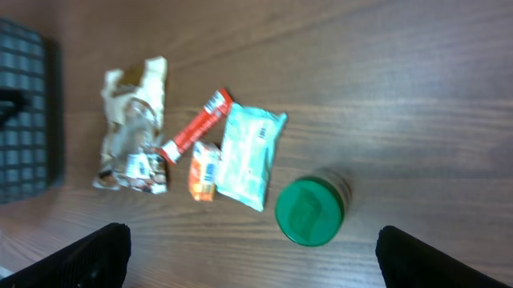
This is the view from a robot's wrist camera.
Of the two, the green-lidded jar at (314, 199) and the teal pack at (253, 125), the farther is the teal pack.
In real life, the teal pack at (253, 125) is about 127 mm long.
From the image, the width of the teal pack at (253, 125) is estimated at 72 mm.
